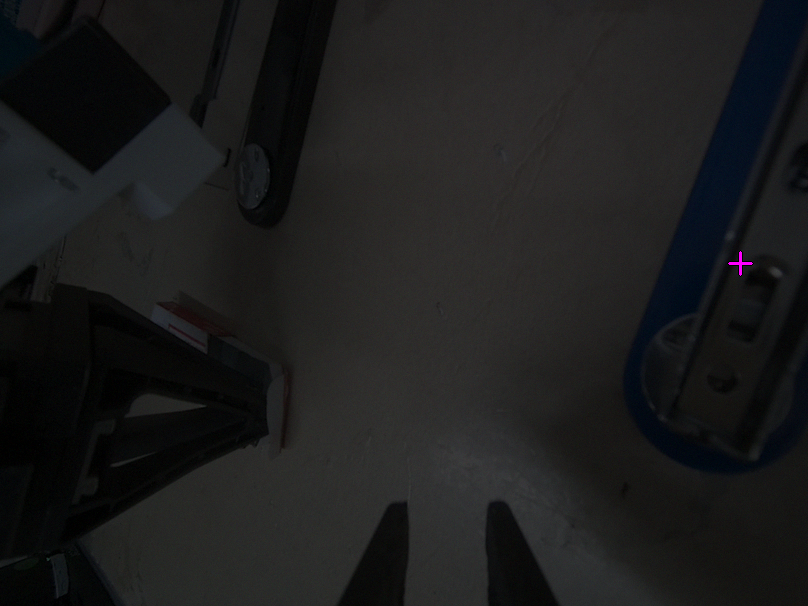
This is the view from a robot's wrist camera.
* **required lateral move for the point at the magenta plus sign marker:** right
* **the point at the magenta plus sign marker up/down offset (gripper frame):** 6 cm up
